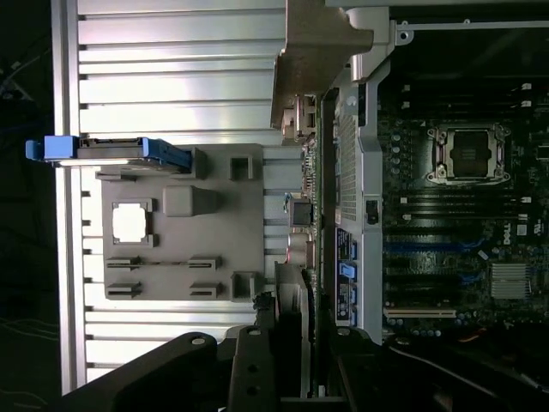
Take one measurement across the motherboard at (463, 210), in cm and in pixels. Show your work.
True span ≈ 30.5 cm
Edges: (463, 81), (463, 326)
Apparent span = 326 - 81 = 245 px
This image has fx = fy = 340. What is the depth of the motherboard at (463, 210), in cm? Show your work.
Depth = focal length * true span / apparent span = 340 * 30.5 / 245 = 42.3 cm
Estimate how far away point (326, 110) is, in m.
0.427
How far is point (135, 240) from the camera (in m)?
0.440
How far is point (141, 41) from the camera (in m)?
0.453
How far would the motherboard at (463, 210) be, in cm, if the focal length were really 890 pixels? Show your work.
Depth = focal length * true span / apparent span = 890 * 30.5 / 245 = 110.8 cm
